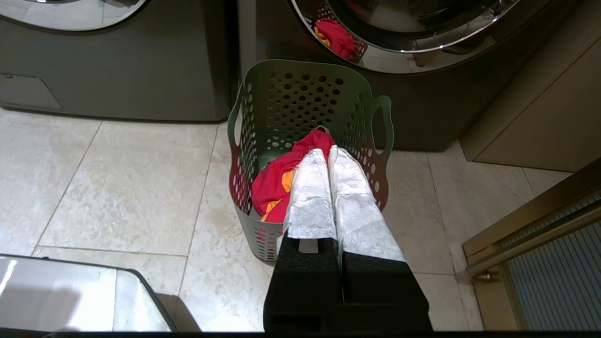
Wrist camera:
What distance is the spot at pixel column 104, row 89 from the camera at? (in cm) 82 cm
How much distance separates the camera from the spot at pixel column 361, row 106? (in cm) 72 cm
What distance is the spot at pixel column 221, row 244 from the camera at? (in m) 0.76 m
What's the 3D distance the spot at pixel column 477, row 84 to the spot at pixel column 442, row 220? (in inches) 16 in
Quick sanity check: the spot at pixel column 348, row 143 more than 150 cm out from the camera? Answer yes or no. no
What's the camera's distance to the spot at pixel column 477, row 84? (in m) 0.78 m
